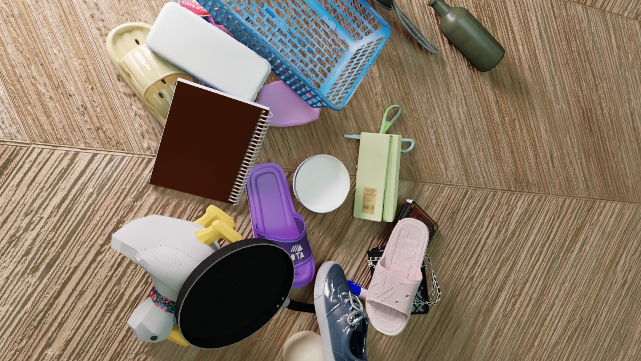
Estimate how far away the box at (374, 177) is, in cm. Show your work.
Edges: (380, 133), (374, 220)
Physical span parallel to the image plane: about 19.0 cm
Apparent span = sqrt((380 - 374)^2 + (220 - 133)^2) = 87 px
Focal length: about 460 px
Distance from the camera = focal length * physical span / apparent span = 460 * 19.0 / 87 = 100.5 cm
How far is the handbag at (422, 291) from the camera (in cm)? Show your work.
Edges: (375, 247), (435, 304)
Physical span parallel to the image plane: about 17.4 cm
Apparent span = sqrt((435 - 375)^2 + (304 - 247)^2) = 83 px
Distance from the camera = focal length * physical span / apparent span = 460 * 17.4 / 83 = 96.4 cm
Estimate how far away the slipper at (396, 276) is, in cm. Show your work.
Edges: (415, 218), (379, 332)
Physical span parallel to the image plane: about 23.7 cm
Apparent span = sqrt((415 - 379)^2 + (332 - 218)^2) = 120 px
Distance from the camera = focal length * physical span / apparent span = 460 * 23.7 / 120 = 90.8 cm
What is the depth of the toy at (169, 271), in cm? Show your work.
Edges: (177, 218), (178, 344)
Physical span parallel to the image plane: about 22.4 cm
Apparent span = sqrt((178 - 177)^2 + (344 - 218)^2) = 126 px
Distance from the camera = focal length * physical span / apparent span = 460 * 22.4 / 126 = 81.8 cm
